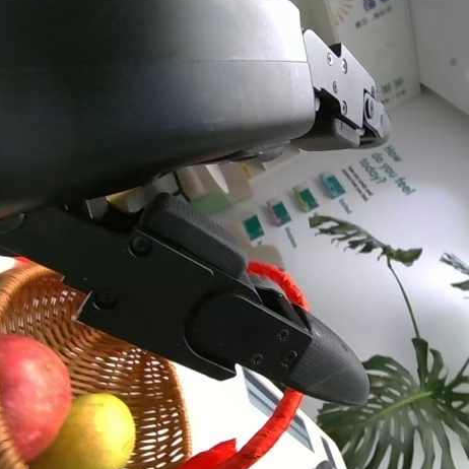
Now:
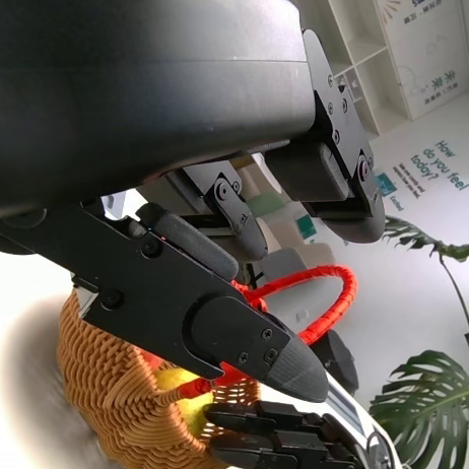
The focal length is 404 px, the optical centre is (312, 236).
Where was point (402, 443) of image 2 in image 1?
[350, 452]
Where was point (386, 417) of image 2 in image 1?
[333, 426]
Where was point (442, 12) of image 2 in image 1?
[391, 20]
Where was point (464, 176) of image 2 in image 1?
[410, 180]
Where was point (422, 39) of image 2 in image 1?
[373, 44]
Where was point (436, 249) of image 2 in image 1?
[384, 253]
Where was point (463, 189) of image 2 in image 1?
[409, 194]
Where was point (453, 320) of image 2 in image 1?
[399, 323]
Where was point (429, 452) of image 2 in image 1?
[377, 460]
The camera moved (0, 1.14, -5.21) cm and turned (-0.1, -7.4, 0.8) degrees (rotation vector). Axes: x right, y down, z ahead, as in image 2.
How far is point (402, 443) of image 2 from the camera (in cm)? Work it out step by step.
In image 1: (350, 452)
Lens distortion: small
Corrected for the turn = (350, 452) rotated by (0.1, 7.4, -0.8) degrees = (407, 455)
Disparity in y = 455 - 443 = 12 px
Pixels from centre = 455 - 236 = 219 px
Depth = (focal length * move down - pixels from centre * move ahead) / disparity = (404 * 1.14 - 219 * (-5.21)) / 12 = (460.56 - (-1140.99)) / 12 = 1601.55 / 12 = 133.5 cm
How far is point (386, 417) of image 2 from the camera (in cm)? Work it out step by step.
In image 1: (333, 426)
Lens distortion: small
Corrected for the turn = (333, 426) rotated by (0.1, 7.4, -0.8) degrees = (389, 427)
Disparity in y = 427 - 417 = 10 px
Pixels from centre = 427 - 236 = 191 px
Depth = (focal length * move down - pixels from centre * move ahead) / disparity = (404 * 1.14 - 191 * (-5.21)) / 10 = (460.56 - (-995.11)) / 10 = 1455.67 / 10 = 145.6 cm
